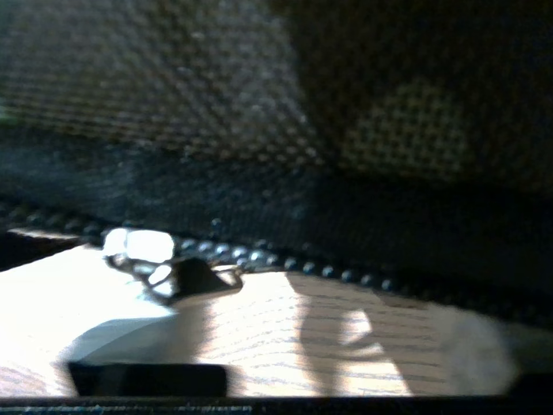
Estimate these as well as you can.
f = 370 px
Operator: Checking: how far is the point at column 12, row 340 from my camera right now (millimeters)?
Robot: Around 307 mm.
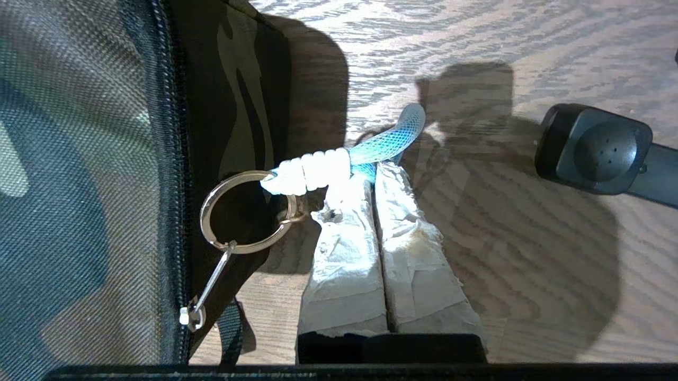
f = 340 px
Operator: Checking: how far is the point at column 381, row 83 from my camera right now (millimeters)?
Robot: Around 252 mm.
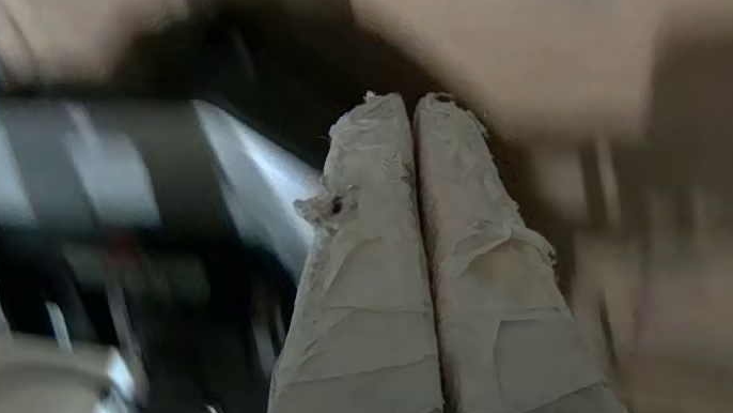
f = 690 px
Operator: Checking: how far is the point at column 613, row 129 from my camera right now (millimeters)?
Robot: Around 640 mm.
